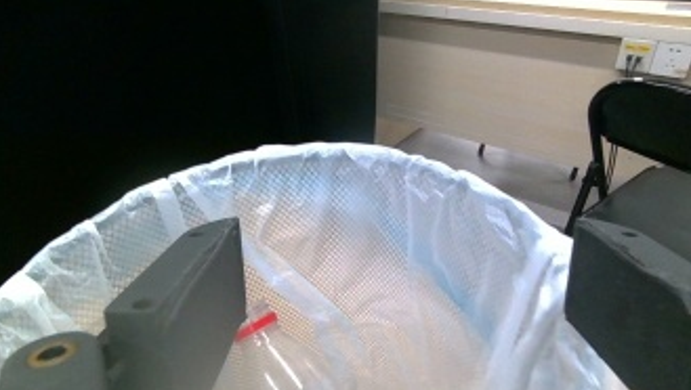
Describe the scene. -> A mesh bin lined with a thin, translucent white bag fills the foreground, with dark gripper fingers on either side and a clear plastic item with a red strip inside. Behind it are a large black surface on the left, a pale panel with power sockets, and a black chair on the right.
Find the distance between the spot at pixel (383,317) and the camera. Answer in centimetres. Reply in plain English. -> Approximately 31.8 cm.
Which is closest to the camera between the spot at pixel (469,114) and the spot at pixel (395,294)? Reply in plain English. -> The nearer one is the spot at pixel (395,294).
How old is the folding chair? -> The photo doesn't show how old the chair is.
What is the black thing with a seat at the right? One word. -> Chair
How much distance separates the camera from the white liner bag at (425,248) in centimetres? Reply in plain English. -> About 26.4 cm.
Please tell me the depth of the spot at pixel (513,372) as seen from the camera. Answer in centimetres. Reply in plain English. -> Close to 19.0 cm.
